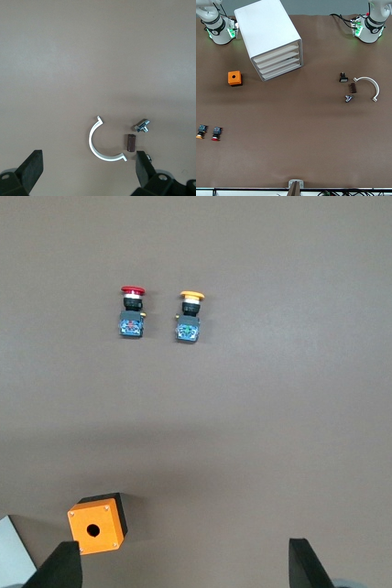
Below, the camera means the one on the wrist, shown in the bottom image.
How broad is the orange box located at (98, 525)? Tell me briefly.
Maybe 8.8 centimeters.
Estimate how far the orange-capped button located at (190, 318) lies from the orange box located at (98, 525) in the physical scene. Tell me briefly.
Somewhere around 36.7 centimeters.
